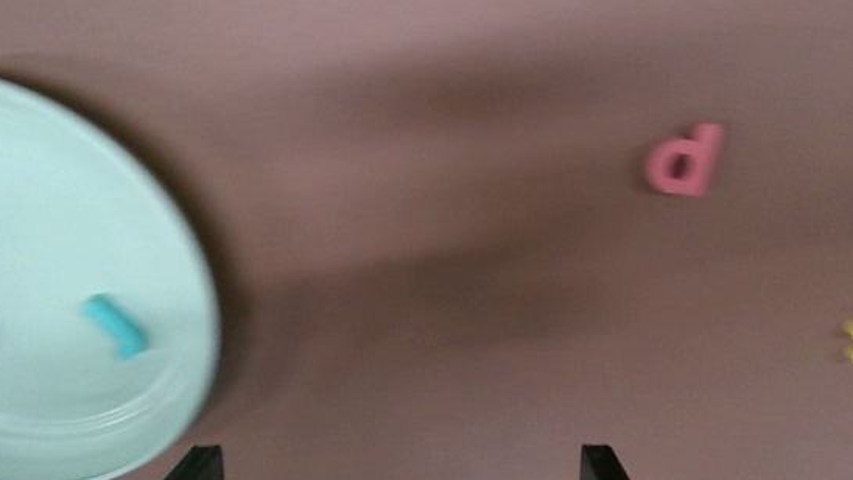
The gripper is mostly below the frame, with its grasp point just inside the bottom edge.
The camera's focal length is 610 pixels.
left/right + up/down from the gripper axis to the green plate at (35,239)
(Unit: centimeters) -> left 16.8 cm, up 4.9 cm
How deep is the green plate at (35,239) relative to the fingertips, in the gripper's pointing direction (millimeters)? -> 102 mm
